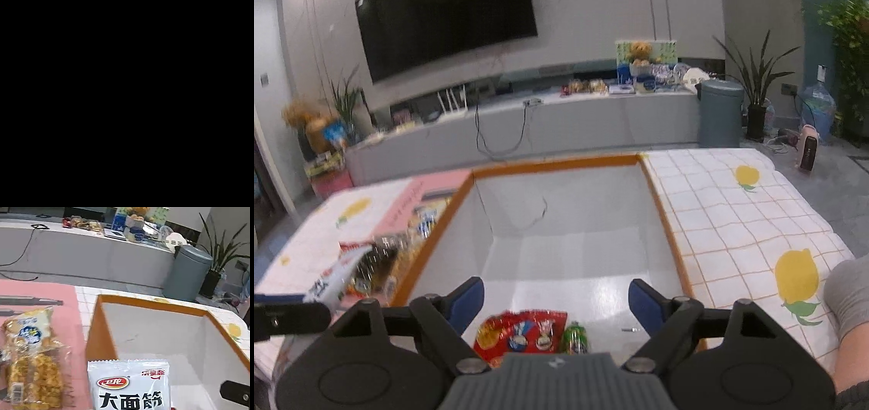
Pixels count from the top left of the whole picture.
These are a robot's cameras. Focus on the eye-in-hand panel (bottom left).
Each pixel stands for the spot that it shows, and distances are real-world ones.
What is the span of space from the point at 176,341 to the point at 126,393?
0.35 meters

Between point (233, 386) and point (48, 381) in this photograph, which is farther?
point (48, 381)

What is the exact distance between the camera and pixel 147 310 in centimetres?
41.1

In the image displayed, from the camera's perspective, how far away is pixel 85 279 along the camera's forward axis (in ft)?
5.51

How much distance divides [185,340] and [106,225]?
1.50 m

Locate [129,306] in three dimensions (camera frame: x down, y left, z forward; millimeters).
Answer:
(-3, -7, 399)

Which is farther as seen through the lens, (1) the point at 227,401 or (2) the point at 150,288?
(2) the point at 150,288

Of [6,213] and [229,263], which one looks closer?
[6,213]

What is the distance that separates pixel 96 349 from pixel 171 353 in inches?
7.53

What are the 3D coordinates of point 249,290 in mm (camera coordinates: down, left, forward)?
(-216, -1209, 2235)

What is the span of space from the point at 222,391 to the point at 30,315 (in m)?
0.32

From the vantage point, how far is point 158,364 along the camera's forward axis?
142 millimetres

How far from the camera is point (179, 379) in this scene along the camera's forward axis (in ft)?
1.40

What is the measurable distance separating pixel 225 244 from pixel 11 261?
1.69m

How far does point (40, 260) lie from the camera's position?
1533 millimetres

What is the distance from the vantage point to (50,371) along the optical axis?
0.32 metres

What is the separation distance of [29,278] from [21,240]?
0.26m

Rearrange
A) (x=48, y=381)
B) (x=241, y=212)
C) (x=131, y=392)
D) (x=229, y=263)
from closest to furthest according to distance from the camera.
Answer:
1. (x=131, y=392)
2. (x=48, y=381)
3. (x=241, y=212)
4. (x=229, y=263)

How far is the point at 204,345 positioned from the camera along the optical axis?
0.44m

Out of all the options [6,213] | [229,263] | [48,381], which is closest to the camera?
[48,381]

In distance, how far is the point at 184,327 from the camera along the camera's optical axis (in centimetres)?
45.2

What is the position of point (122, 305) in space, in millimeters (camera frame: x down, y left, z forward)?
(-5, 3, 395)

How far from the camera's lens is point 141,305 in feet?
1.33
